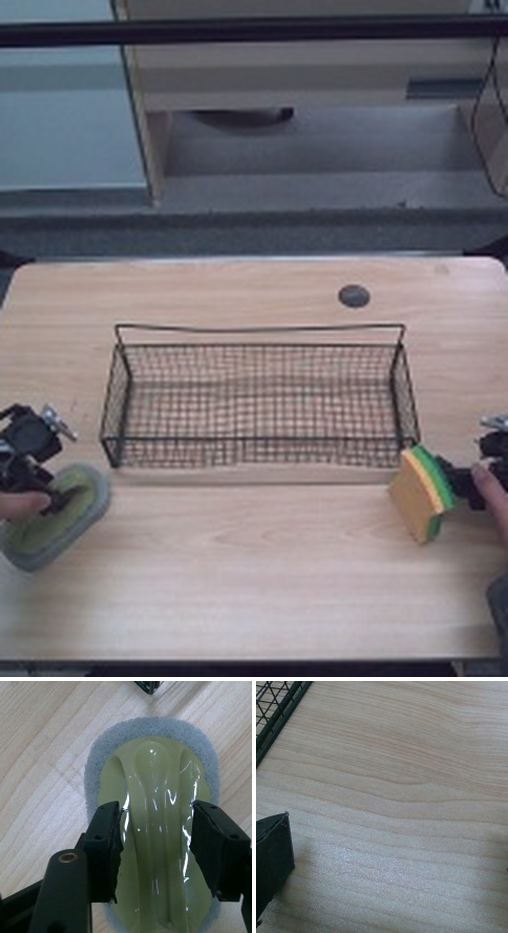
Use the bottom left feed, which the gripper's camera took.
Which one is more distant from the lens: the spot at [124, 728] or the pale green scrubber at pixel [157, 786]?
spot at [124, 728]
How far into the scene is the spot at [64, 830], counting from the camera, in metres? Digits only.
0.160
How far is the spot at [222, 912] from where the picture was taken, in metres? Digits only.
0.155
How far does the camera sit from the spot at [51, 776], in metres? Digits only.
0.158
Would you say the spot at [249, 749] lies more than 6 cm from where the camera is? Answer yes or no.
Yes.
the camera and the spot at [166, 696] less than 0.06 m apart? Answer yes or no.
No.
